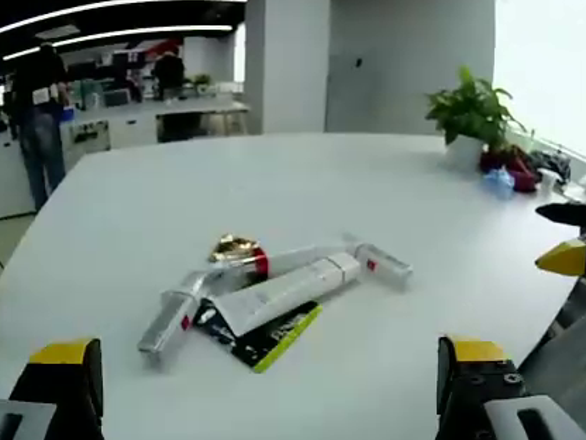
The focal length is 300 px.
- distance from point (x=186, y=119) to point (x=279, y=57), in millimeters?
- distance from point (x=186, y=119) to point (x=279, y=57) is roughly 1192 millimetres
- In this picture, how far from the camera is point (x=220, y=255), in millimeters?
- Point (x=220, y=255) has a depth from the camera of 419 millimetres.
- Which is nearest the camera out of point (x=279, y=57) and point (x=288, y=220)?
- When point (x=279, y=57) and point (x=288, y=220) are compared by distance to the camera, the closer is point (x=288, y=220).
- Point (x=71, y=339) is it farther from camera than point (x=186, y=119)? Reply YES or NO.
- NO
- Give me the direct distance from point (x=186, y=164) to point (x=71, y=339). I need it in millimeters.
- Taking depth into account, point (x=186, y=164) and point (x=71, y=339) are 638 millimetres apart.
- Estimate the camera's range to point (x=40, y=114). I need it in millimeters.
- The estimated depth of point (x=40, y=114) from the camera is 1468 millimetres.
- How far does the camera sit from point (x=186, y=164), in millimeters?
- Relative to the camera, point (x=186, y=164) sits at a depth of 804 millimetres.
